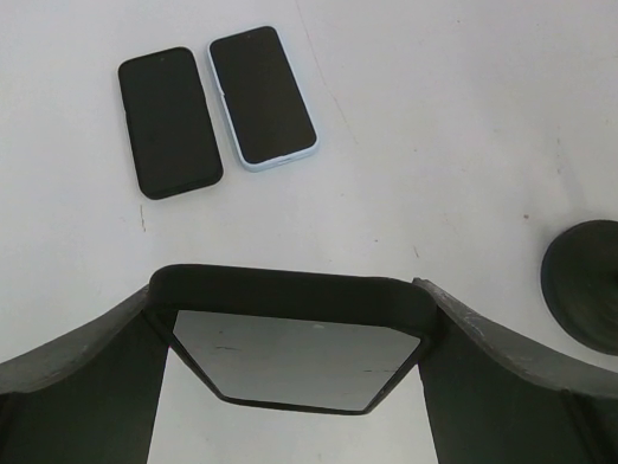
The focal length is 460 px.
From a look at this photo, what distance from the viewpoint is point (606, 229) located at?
1.292 feet

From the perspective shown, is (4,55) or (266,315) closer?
(266,315)

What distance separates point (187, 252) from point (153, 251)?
30 mm

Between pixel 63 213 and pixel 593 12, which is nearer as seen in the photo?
pixel 63 213

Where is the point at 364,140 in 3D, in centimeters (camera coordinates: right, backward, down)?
(5.1, -43.1, -8.5)

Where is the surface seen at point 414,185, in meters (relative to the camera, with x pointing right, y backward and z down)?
(0.095, -0.417, -0.042)

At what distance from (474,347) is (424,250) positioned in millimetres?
312

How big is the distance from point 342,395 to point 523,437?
0.121 m

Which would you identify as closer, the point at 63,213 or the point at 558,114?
the point at 63,213

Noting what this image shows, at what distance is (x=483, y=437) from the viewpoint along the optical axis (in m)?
0.090

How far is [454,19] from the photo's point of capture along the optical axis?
477 millimetres

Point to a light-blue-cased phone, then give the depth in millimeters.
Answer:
(263, 98), 432 millimeters

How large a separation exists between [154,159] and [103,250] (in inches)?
3.60

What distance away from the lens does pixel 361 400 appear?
0.194 meters

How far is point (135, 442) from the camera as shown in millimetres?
107

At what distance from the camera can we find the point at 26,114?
0.435 metres

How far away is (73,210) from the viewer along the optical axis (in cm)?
40.5

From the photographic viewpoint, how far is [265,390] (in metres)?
0.190

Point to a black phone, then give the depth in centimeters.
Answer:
[296,355], 13.7 centimeters
